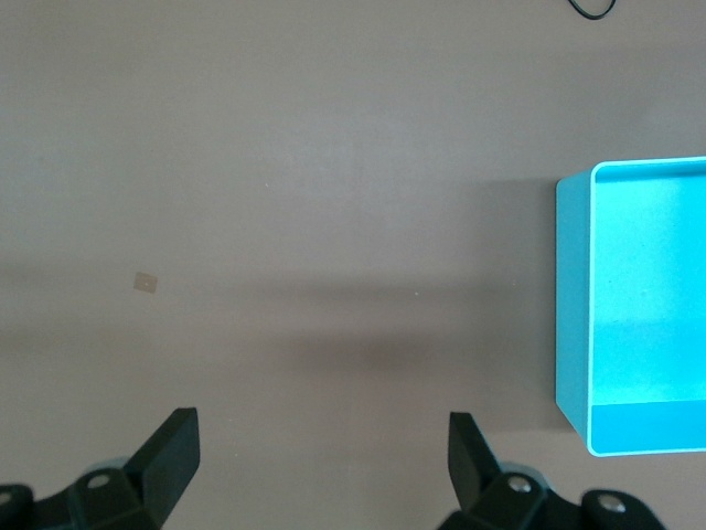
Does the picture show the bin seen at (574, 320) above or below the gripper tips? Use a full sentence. In the picture, the bin seen at (574, 320) is above the gripper tips.
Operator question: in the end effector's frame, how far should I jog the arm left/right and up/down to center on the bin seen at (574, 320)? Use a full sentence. To center the bin seen at (574, 320) on the tool axis, the gripper moves 0.268 m to the right and 0.041 m down.
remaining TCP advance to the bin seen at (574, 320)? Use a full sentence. The approach depth from the fingertips to the bin seen at (574, 320) is about 0.324 m.
